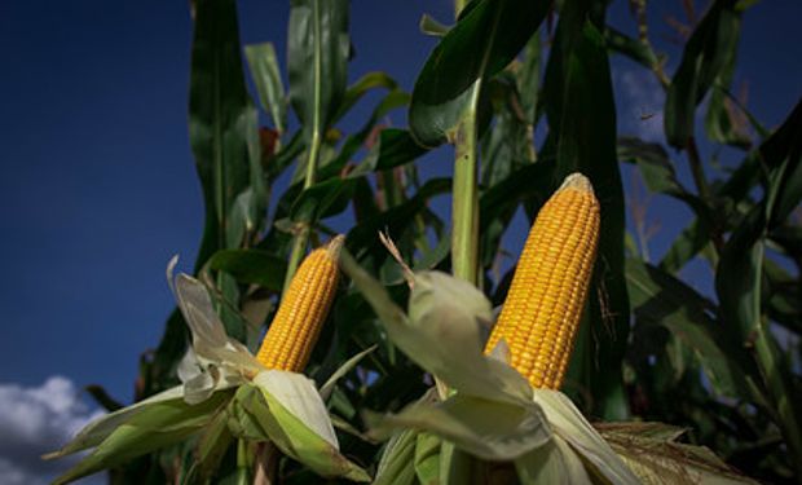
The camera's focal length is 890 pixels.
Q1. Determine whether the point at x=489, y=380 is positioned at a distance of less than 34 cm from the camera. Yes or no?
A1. no

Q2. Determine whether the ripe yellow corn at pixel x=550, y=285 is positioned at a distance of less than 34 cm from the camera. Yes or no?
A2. no

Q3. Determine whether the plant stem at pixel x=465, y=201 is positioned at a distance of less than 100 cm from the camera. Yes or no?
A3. yes

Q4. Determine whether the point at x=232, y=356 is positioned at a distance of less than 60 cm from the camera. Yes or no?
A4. no

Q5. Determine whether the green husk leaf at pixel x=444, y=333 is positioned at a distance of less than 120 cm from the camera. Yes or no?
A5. yes

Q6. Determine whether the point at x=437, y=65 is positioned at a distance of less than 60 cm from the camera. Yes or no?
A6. no

